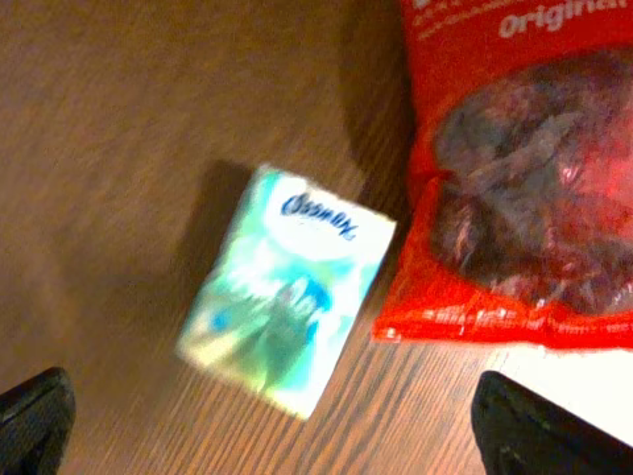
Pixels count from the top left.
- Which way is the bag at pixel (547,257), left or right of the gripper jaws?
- Right
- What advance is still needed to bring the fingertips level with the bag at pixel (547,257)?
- About 4.6 cm
